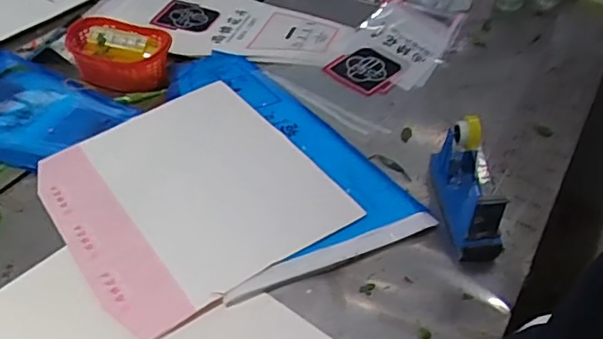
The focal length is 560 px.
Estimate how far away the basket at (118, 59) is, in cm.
114.4
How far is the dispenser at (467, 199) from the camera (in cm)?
84.8
